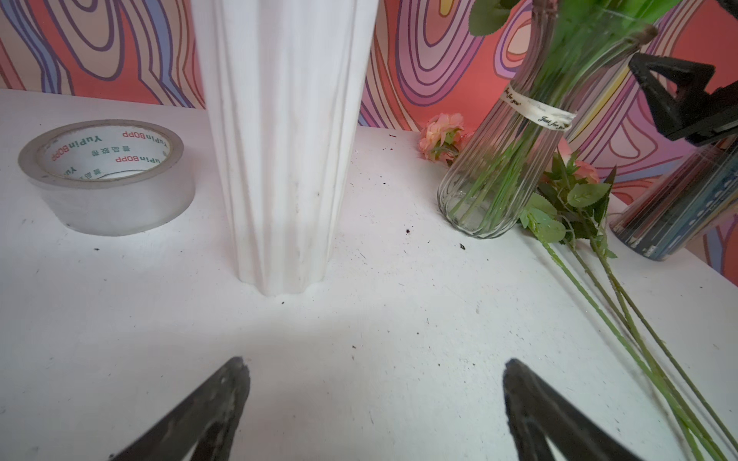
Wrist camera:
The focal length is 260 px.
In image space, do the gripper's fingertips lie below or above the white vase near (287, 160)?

below

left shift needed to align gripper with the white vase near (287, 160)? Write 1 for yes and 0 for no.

1

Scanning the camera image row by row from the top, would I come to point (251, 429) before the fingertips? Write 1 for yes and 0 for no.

0

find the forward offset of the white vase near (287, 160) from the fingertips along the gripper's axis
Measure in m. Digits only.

0.067

